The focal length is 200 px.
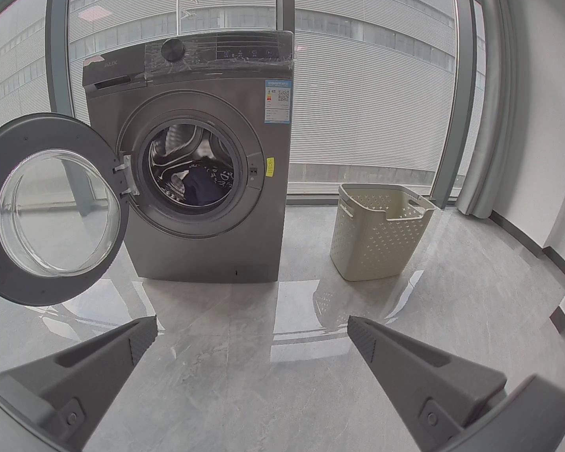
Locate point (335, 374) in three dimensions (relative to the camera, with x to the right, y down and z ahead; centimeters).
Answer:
(17.0, 43.6, 53.1)

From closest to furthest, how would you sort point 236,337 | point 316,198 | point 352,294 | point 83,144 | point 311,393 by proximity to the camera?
point 83,144
point 311,393
point 236,337
point 352,294
point 316,198

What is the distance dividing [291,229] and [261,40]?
3.045 feet

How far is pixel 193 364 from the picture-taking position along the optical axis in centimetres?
50.0

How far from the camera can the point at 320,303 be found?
75.9 centimetres

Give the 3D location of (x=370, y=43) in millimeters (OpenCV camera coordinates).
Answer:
(591, -1097, 949)

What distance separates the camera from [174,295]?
697 mm

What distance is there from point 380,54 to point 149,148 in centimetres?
142.9

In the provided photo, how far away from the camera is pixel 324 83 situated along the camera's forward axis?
1.056 meters

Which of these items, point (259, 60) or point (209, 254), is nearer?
point (259, 60)

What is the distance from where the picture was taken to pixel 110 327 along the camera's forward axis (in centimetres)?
51.7

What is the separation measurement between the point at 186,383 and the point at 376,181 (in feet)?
5.474

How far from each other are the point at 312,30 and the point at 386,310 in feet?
4.679

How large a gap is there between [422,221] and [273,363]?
2.424 ft

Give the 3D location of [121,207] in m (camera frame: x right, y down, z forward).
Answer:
(-0.459, -0.051, 0.473)

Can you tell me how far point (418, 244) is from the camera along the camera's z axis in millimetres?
1142

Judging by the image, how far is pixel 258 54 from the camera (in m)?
0.385

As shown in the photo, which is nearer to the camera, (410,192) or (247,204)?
(247,204)

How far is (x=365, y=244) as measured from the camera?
74.9 cm

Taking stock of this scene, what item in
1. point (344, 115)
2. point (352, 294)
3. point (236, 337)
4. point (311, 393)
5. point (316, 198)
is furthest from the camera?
point (316, 198)

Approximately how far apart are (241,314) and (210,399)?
0.300m

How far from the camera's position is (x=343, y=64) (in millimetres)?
1007
